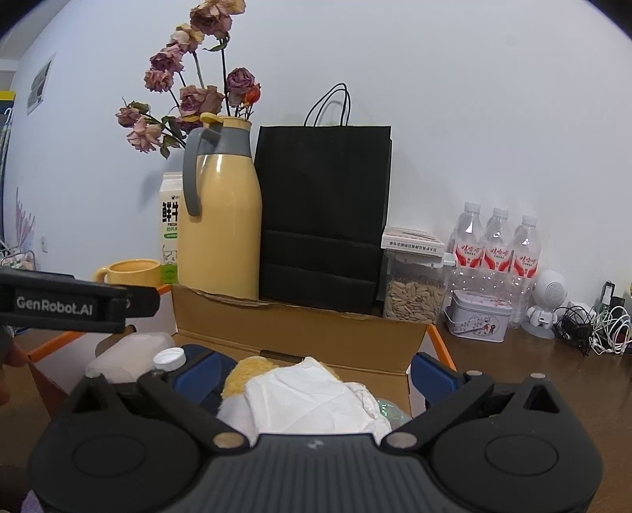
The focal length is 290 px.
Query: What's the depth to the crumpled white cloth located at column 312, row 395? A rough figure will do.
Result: 7in
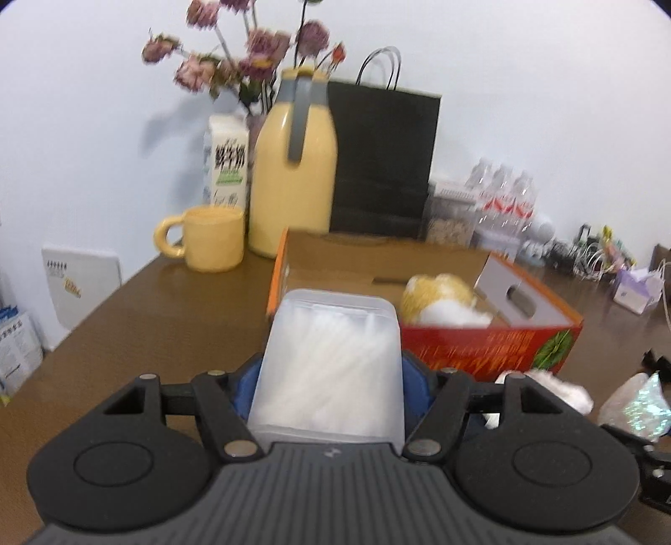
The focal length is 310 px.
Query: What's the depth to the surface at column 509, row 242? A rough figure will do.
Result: 24in
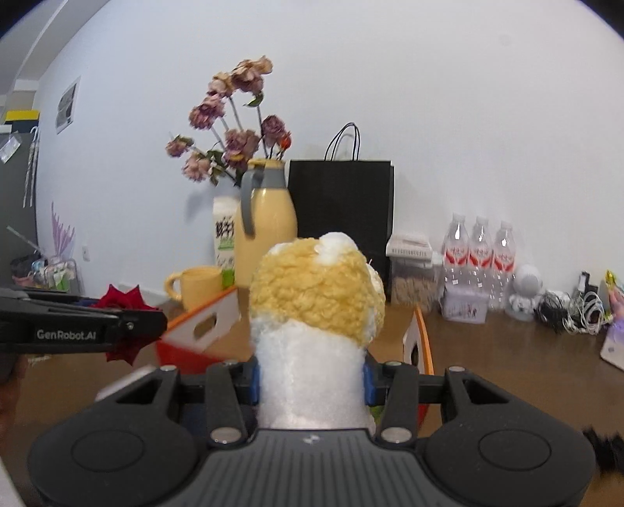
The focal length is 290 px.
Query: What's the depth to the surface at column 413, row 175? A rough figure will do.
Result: 26in
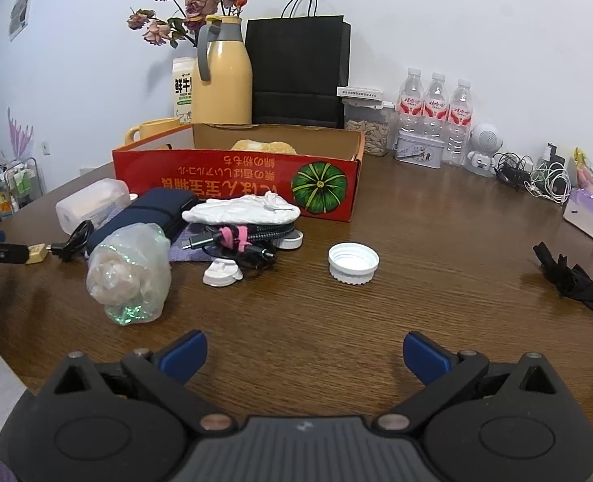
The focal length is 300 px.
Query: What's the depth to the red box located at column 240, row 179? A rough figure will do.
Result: 13in
